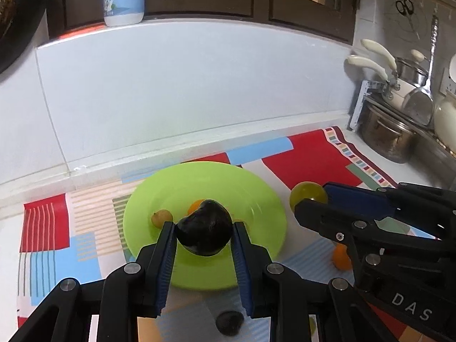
How wide do my fingers need to spread to hold the dark fruit near (204, 231) in meters? Roughly is fine. Tell me briefly.
Best guess: 0.03 meters.
Is the dark fruit near (204, 231) nearer the camera than the green plate near (173, 188), or is it the reverse? Answer in a sentence.
I'd say the dark fruit.
Work out how far the green plate near (173, 188) is from the dark fruit near (204, 231). Use meters. Roughly is fine. Tell me briefly.
~0.23 meters
